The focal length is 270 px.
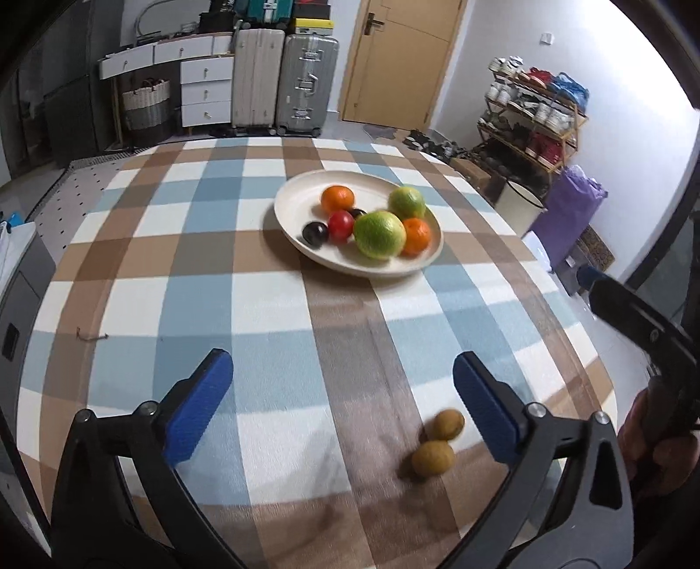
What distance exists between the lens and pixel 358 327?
0.225m

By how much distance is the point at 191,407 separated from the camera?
0.070 metres

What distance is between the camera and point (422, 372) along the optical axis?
0.204 m

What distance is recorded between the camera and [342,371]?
19.4cm

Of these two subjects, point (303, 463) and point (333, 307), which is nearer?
point (303, 463)

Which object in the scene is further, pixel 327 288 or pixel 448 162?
pixel 448 162

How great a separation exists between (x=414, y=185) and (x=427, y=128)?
7.884 feet

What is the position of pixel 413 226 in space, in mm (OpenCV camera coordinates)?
(76, -51, 281)

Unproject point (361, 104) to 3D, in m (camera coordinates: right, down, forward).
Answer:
(0.164, -1.493, 2.036)

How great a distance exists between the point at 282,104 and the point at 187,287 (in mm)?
1707

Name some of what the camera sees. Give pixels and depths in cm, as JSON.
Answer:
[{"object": "cream plate", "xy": [298, 201], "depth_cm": 31.8}]

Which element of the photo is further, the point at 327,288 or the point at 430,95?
the point at 430,95

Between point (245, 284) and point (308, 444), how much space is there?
146mm

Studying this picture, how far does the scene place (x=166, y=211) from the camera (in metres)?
0.278

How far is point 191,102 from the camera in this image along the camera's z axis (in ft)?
4.170

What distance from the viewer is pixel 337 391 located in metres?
0.182

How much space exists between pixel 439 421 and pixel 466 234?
0.941 ft

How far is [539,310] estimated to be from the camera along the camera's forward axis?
0.941 feet
